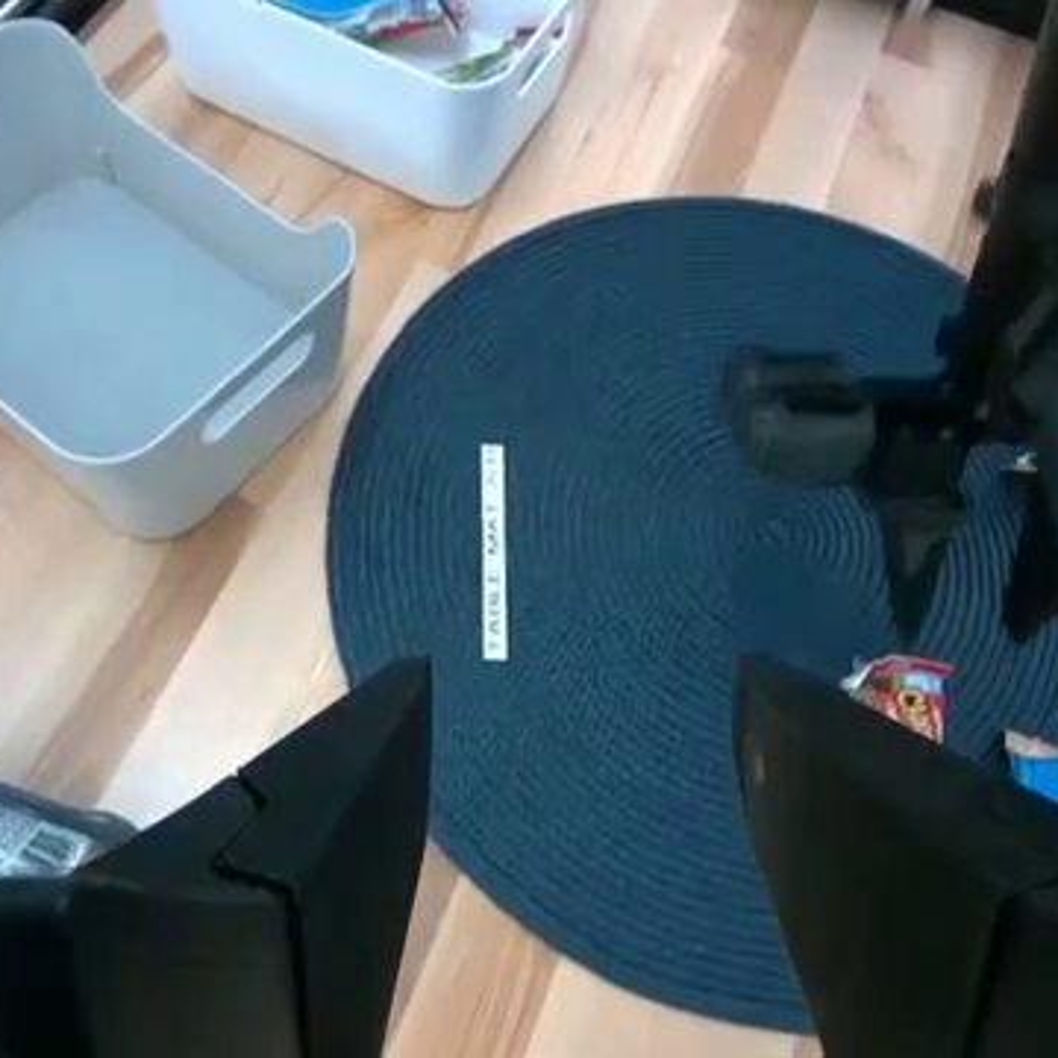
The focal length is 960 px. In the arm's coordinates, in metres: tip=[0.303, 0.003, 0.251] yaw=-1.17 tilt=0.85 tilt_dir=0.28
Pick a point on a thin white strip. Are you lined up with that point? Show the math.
Thin white strip: at (492, 592)
Going straight down, the gripper lands at: (439, 937)
Offset right in the image ≈ 0.018 m
Offset up in the image ≈ 0.132 m
Image right, in the arm's axes = (cos(yaw), sin(yaw)) = (cos(-1.17), sin(-1.17)) = (0.390, -0.921)
Image up, in the arm's axes = (-sin(yaw), cos(yaw)) = (0.921, 0.390)
Move = offset right × image right + offset up × image up = 0.018 × (0.390, -0.921) + 0.132 × (0.921, 0.390) = (0.129, 0.035) m
Target = tip + move = (0.303, 0.003) + (0.129, 0.035) = (0.432, 0.038) m
Distance to move = √(0.129² + 0.035²) = 0.134 m
Lined up (within 0.02 m)? 0.134 ≥ 0.02, so no
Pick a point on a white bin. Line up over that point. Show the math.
White bin: at (107, 292)
Going straight down, the gripper lands at: (439, 937)
Offset right in the image ≈ -0.161 m
Offset up in the image ≈ 0.271 m
Image right, in the arm's axes = (cos(yaw), sin(yaw)) = (cos(-1.17), sin(-1.17)) = (0.390, -0.921)
Image up, in the arm's axes = (-sin(yaw), cos(yaw)) = (0.921, 0.390)
Move = offset right × image right + offset up × image up = -0.161 × (0.390, -0.921) + 0.271 × (0.921, 0.390) = (0.187, 0.254) m
Target = tip + move = (0.303, 0.003) + (0.187, 0.254) = (0.490, 0.257) m
Distance to move = √(0.187² + 0.254²) = 0.315 m
Lined up before the move (within 0.02 m)? 0.315 ≥ 0.02, so no
